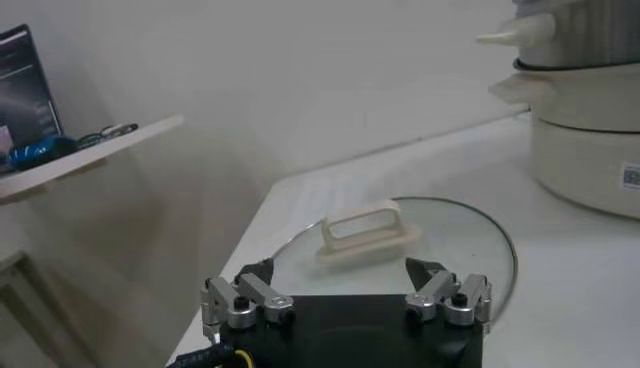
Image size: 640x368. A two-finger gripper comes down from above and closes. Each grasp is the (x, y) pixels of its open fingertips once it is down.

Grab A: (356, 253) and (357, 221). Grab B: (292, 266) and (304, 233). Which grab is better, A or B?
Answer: A

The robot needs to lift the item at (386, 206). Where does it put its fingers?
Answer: [[314, 262], [345, 226]]

